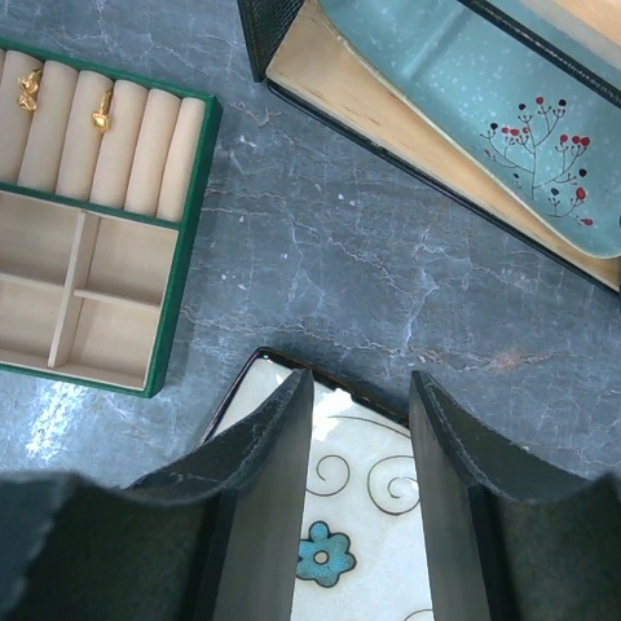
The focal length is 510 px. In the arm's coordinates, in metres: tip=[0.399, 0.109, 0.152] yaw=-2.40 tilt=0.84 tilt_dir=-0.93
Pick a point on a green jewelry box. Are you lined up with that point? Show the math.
Green jewelry box: at (69, 281)
Where the gripper would land, going straight down: (334, 340)
Error right in the picture ≈ -0.132 m
Error up in the picture ≈ 0.032 m
Picture right, in the arm's axes = (cos(yaw), sin(yaw)) = (cos(-2.40), sin(-2.40)) = (-0.737, -0.675)
Picture up, in the arm's axes = (-sin(yaw), cos(yaw)) = (0.675, -0.737)
Move = error right * picture right + error up * picture up = -0.132 * (-0.737, -0.675) + 0.032 * (0.675, -0.737) = (0.119, 0.066) m
Target = tip + move = (0.399, 0.109) + (0.119, 0.066) = (0.518, 0.175) m
Distance to move = sqrt(0.119^2 + 0.066^2) = 0.136 m
Lined up (within 0.02 m)? 0.136 >= 0.02, so no
